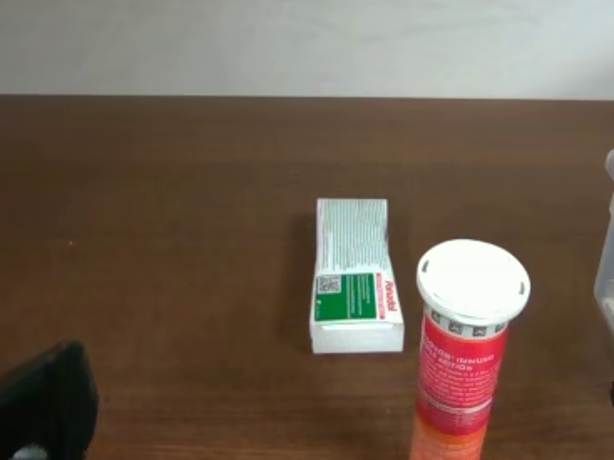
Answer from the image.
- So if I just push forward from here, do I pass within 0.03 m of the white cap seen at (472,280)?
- no
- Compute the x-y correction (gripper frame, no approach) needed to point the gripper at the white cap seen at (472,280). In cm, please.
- right by 3.4 cm, down by 2.7 cm
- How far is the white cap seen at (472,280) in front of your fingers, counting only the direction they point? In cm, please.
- 6.1 cm
